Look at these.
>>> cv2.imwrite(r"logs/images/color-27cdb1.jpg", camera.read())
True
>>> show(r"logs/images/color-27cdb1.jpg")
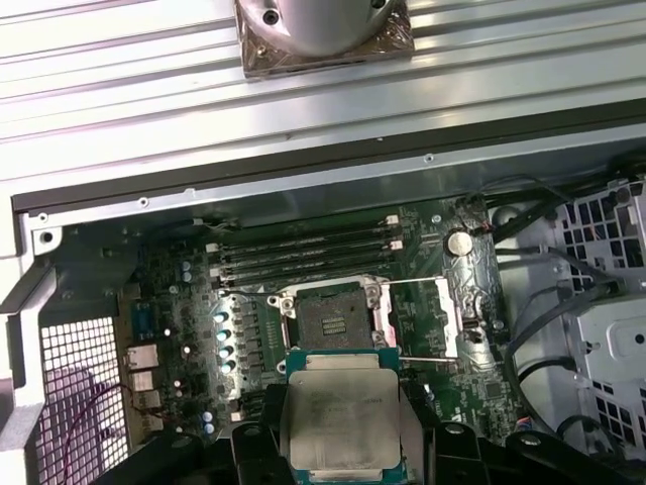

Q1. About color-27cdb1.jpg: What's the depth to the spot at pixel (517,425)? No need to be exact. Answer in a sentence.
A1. From where the picture was taken, the spot at pixel (517,425) is about 31 centimetres away.

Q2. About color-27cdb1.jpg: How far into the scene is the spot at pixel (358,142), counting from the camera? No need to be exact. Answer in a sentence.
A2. The camera's distance to the spot at pixel (358,142) comes out to 19 centimetres.

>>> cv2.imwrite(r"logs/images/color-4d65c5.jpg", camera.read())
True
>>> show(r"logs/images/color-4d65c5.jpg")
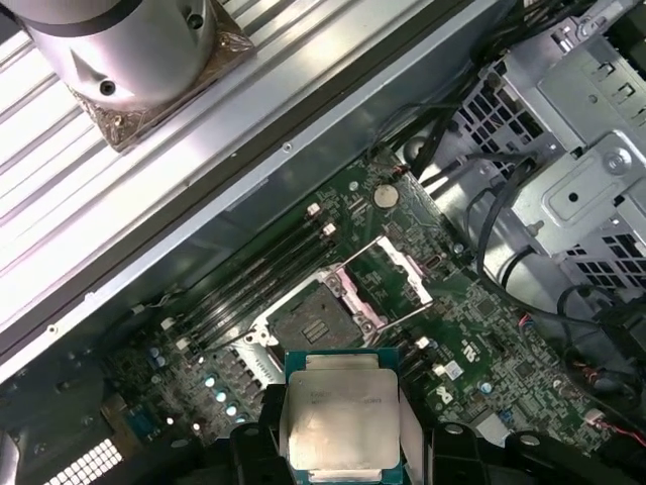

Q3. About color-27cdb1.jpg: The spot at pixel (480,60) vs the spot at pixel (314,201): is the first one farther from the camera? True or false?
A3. true

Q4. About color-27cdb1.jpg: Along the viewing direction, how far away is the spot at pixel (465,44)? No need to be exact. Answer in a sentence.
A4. The distance between the lens and the spot at pixel (465,44) is 37 centimetres.

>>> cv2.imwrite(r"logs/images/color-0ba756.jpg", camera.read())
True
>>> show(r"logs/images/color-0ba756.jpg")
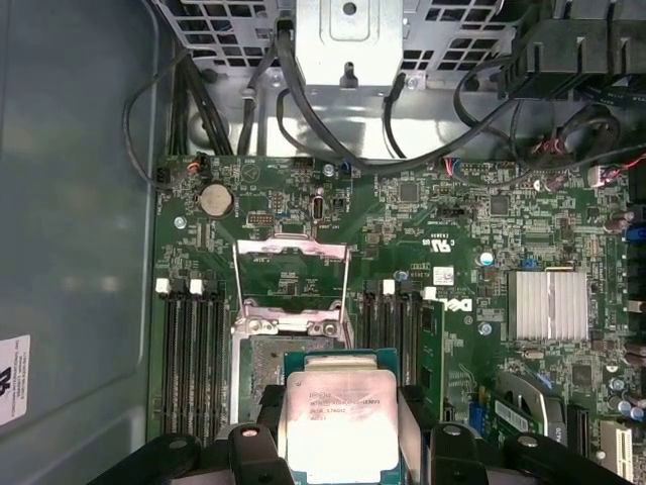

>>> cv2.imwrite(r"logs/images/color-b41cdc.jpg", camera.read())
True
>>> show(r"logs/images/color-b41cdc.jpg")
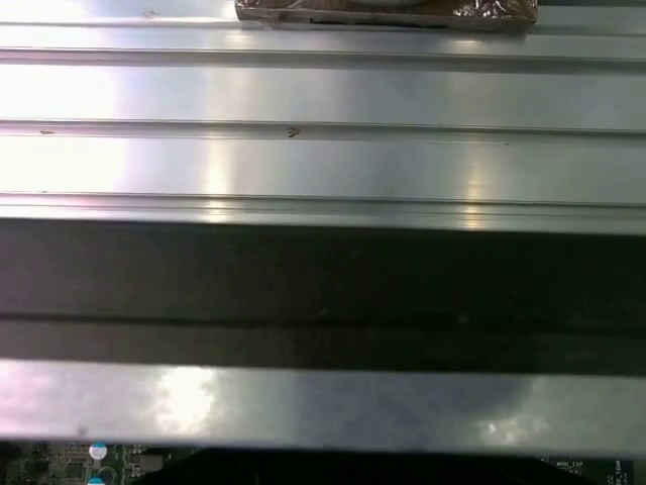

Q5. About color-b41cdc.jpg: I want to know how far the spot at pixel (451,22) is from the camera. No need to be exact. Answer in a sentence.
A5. By my estimate, the spot at pixel (451,22) is 21 centimetres from the camera.

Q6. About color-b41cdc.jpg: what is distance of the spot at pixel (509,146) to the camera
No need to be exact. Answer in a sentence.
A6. The estimated depth of the spot at pixel (509,146) from the camera is 22 centimetres.

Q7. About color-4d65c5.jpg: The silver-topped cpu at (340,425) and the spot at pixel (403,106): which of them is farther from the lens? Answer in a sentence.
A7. Comparing the silver-topped cpu at (340,425) with the spot at pixel (403,106), the object at greater depth is the spot at pixel (403,106).

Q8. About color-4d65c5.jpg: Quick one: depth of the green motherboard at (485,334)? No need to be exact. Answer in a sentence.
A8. The distance between the lens and the green motherboard at (485,334) is 33 centimetres.

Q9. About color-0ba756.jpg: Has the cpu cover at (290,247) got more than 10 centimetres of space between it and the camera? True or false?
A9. true

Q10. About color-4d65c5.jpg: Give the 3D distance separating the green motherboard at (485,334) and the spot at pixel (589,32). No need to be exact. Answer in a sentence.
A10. The real-world distance between the green motherboard at (485,334) and the spot at pixel (589,32) is approximately 22 centimetres.

